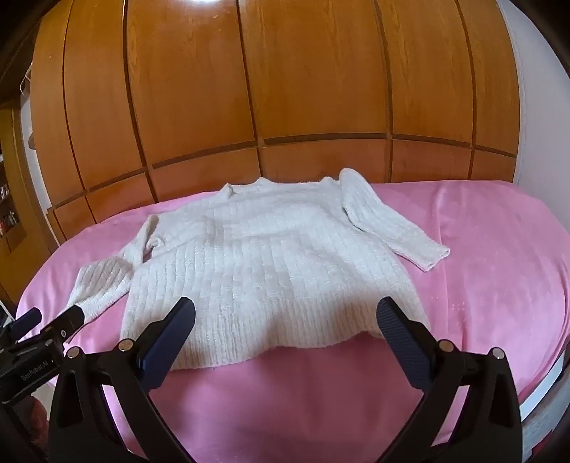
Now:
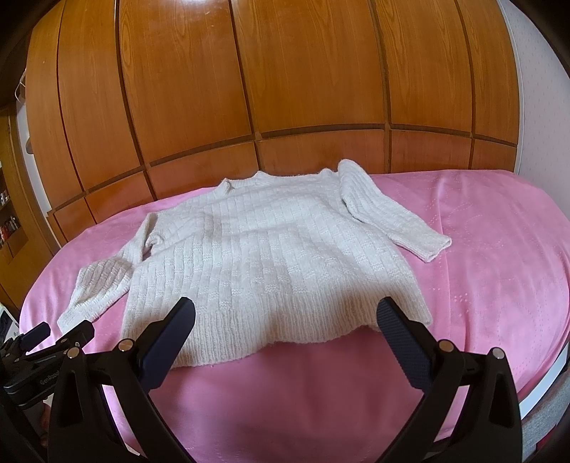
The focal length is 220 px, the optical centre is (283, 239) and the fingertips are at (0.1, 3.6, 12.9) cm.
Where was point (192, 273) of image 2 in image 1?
[194, 277]
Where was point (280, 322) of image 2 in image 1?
[282, 327]
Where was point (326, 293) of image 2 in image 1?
[327, 299]
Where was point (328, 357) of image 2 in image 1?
[328, 362]
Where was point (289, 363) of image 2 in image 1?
[290, 367]
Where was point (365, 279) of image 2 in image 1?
[366, 287]
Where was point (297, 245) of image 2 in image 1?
[299, 251]
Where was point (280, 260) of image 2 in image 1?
[281, 266]
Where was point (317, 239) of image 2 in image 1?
[319, 246]
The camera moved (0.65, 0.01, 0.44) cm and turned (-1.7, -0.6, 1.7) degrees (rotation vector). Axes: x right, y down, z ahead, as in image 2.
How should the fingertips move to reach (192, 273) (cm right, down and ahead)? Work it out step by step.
Same point in image 1: (194, 277)
Lens distortion: small
Corrected for the turn = (194, 277) rotated by (1.7, 0.6, -1.7) degrees = (198, 273)
Shift in x = 198 - 192 = 6 px, too small to triangulate
Depth ≈ 29.7 cm
Right of the camera ≈ -13.2 cm
Down from the camera ≈ 5.0 cm
From the fingertips = (right, down, depth) - fingertips = (-13.2, 5.0, 29.7) - (0.1, 3.6, 12.9) = (-13.3, 1.4, 16.8) cm
Between the fingers? no
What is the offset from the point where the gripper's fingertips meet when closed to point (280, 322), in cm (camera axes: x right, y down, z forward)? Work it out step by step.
Same point in image 1: (282, 327)
Lens distortion: small
Corrected for the turn = (282, 327) rotated by (1.7, 0.6, -1.7) degrees = (287, 319)
Shift in x = 287 - 280 = 7 px, too small to triangulate
Depth ≈ 22.5 cm
Right of the camera ≈ -0.3 cm
Down from the camera ≈ 9.0 cm
From the fingertips = (right, down, depth) - fingertips = (-0.3, 9.0, 22.5) - (0.1, 3.6, 12.9) = (-0.4, 5.4, 9.6) cm
Between the fingers? no
